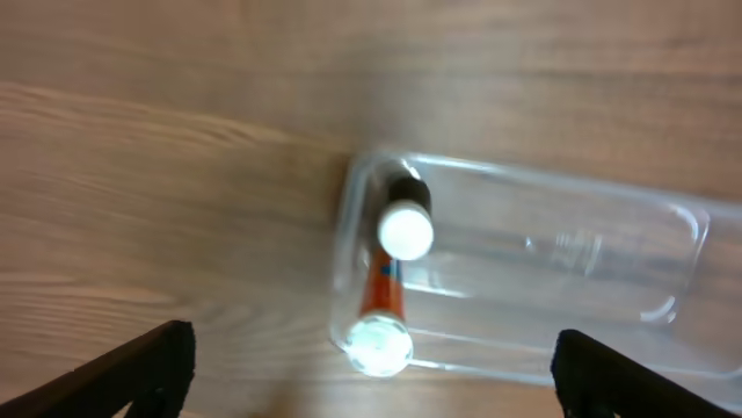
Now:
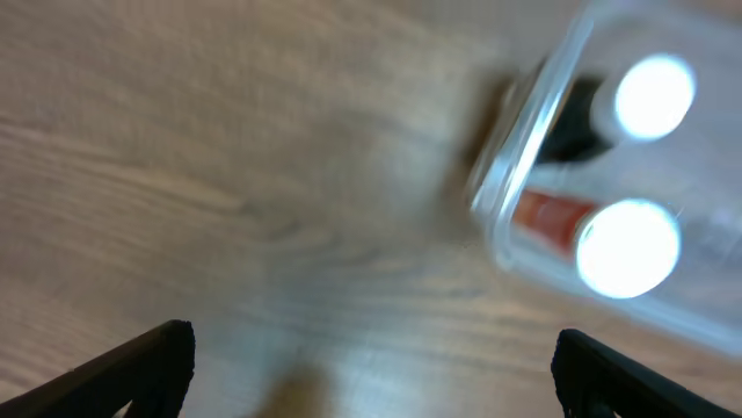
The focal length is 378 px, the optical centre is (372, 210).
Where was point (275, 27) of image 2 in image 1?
[164, 156]
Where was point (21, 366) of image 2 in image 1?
out of view
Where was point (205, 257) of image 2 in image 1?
hidden
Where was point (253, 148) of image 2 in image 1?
[173, 253]
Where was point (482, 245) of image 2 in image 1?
hidden
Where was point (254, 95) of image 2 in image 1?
[163, 213]
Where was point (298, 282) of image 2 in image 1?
[236, 347]
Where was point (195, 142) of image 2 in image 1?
[127, 257]
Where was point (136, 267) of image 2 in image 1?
hidden
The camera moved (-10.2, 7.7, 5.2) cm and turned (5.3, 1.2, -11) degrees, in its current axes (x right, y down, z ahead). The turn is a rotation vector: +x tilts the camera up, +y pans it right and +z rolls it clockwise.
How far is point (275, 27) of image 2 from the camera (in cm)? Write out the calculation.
In image 1: (164, 156)
Lens distortion: small
Without the rotation = (164, 156) rotated by (-5.3, -1.2, 11) degrees = (167, 151)
Shift in y = 151 - 27 = 124 px
Pixels from centre = 151 - 210 = -59 px
Depth = (focal length · move down - pixels from centre · move ahead) / shift = (378 · 7.7 - (-59) · 5.2) / 124 = (2910.6 - (-306.8)) / 124 = 3217.4 / 124 = 25.9 cm
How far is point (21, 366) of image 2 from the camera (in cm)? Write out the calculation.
In image 1: out of view, so can't triangulate
Depth by eye ≈ 28.8 cm
